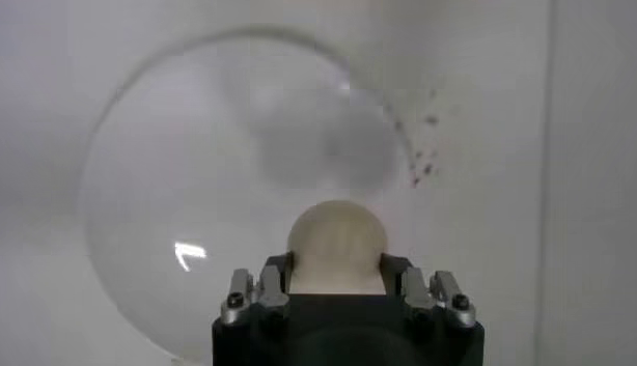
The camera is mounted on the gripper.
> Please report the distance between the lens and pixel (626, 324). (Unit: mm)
About 410 mm.
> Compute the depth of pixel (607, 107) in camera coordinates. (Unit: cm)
I'd estimate 39.5 cm.
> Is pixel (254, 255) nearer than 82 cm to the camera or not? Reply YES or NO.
YES
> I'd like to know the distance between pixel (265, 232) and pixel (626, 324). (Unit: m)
About 0.450 m.
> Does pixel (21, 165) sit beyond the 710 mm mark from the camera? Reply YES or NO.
NO
